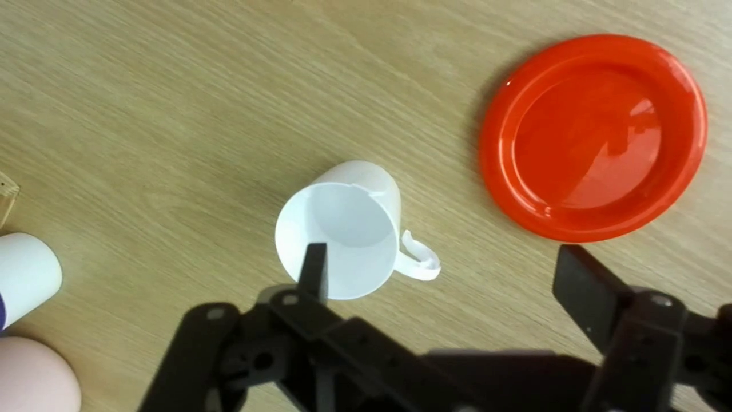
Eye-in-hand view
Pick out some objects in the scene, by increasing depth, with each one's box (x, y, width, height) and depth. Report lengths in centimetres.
red plate: [479, 35, 228, 208], 27.5 cm
white cup: [275, 161, 166, 139], 31.5 cm

